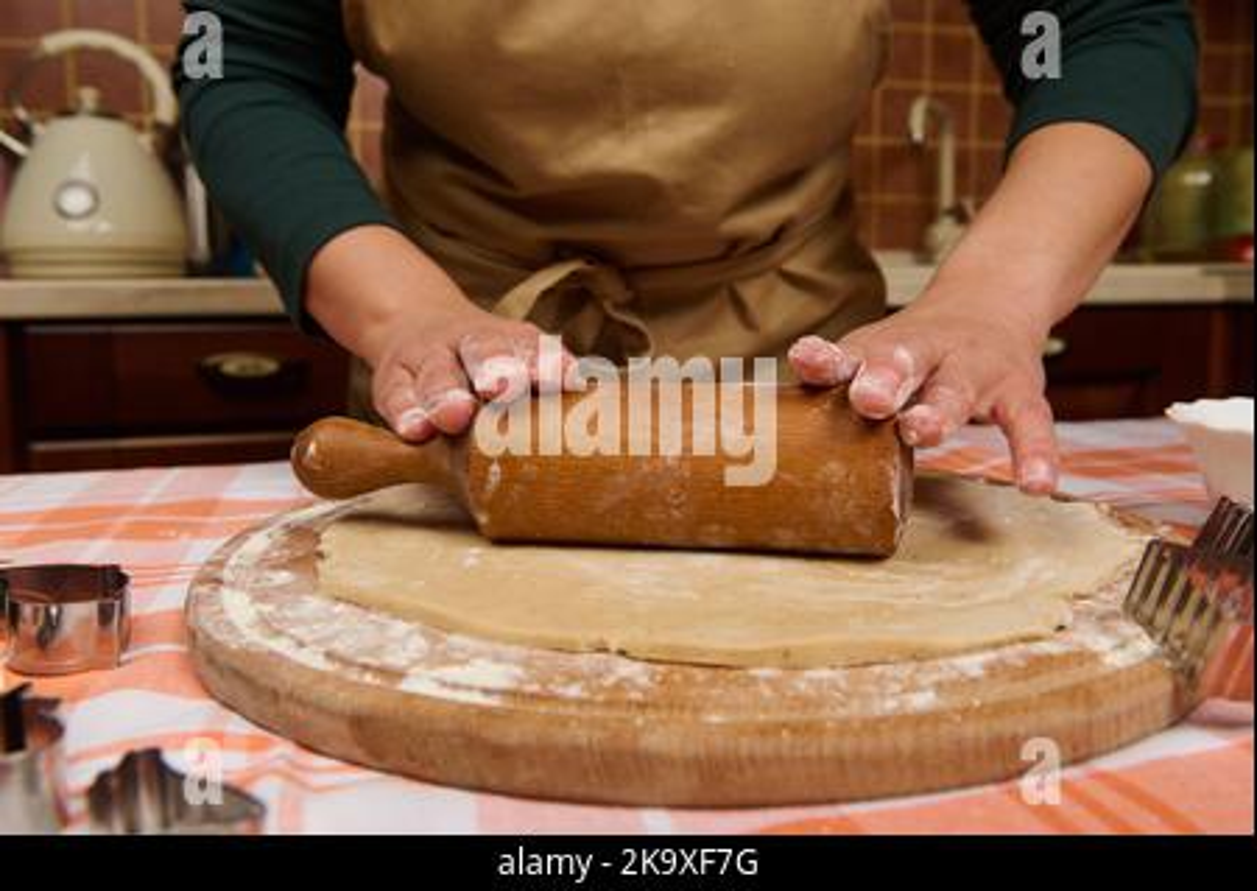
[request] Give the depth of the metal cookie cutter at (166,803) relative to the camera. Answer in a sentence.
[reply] The camera sees the metal cookie cutter at (166,803) at a depth of 58.4 cm.
